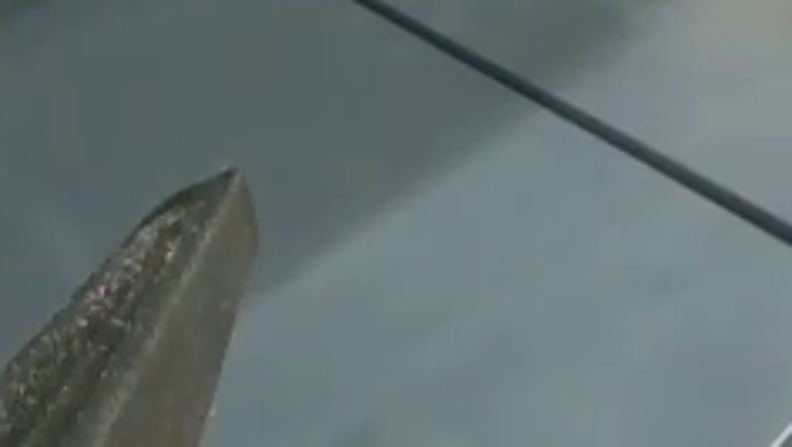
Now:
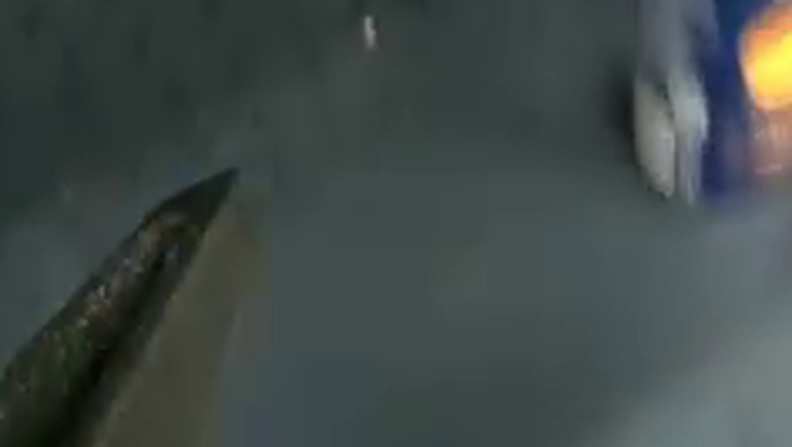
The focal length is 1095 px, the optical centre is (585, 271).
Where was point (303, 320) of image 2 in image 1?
out of view
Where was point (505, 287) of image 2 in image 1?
out of view
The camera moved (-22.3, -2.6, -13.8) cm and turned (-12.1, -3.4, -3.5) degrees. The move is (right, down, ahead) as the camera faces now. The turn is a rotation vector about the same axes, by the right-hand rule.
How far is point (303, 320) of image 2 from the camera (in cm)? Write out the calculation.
Same point in image 1: out of view, so can't triangulate
Depth: about 35.1 cm
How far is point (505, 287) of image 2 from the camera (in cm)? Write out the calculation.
Same point in image 1: out of view, so can't triangulate
Depth: about 35.8 cm
